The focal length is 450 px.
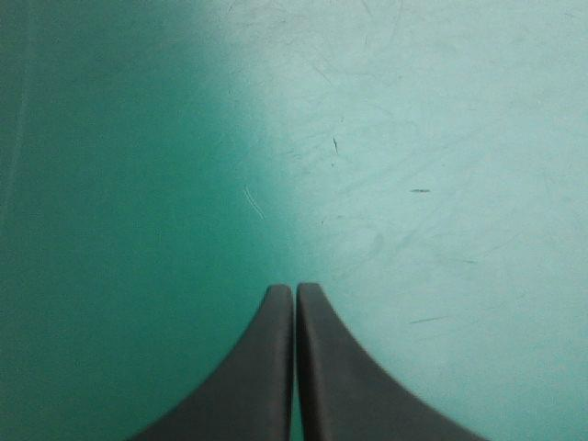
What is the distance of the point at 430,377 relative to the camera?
197 mm

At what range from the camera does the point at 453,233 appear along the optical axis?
216 mm

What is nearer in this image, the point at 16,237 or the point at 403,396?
the point at 403,396

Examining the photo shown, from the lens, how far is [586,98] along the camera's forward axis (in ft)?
0.748

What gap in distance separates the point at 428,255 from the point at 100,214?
171 mm

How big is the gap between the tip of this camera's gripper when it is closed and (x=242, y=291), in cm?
10.5

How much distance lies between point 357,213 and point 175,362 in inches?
4.41

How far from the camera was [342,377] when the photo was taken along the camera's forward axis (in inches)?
2.93

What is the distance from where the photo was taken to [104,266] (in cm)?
23.5

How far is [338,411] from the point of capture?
0.065 meters

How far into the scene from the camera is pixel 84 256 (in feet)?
0.784

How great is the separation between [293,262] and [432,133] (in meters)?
0.097

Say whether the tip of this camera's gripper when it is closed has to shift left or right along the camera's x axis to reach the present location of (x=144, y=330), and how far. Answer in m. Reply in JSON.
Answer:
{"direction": "left", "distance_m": 0.072}

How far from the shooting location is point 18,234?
0.249 metres

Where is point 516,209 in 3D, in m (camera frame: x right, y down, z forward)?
(0.106, 0.006, 0.215)

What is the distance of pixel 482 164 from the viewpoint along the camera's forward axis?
0.225 metres

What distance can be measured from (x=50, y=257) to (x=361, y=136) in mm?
176

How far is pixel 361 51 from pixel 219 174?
106 millimetres

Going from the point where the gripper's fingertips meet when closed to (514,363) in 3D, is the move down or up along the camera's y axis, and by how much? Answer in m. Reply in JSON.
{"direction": "down", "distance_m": 0.039}

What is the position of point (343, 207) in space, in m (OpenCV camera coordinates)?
(0.027, 0.005, 0.228)

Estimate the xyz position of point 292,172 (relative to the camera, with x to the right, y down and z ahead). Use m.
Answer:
(0.001, -0.014, 0.238)

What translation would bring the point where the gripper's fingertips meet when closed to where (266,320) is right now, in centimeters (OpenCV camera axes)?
(-0.6, -0.6, -2.5)

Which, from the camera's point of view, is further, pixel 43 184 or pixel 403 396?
pixel 43 184

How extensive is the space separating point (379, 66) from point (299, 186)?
82mm

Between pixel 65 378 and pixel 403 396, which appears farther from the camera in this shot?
pixel 65 378
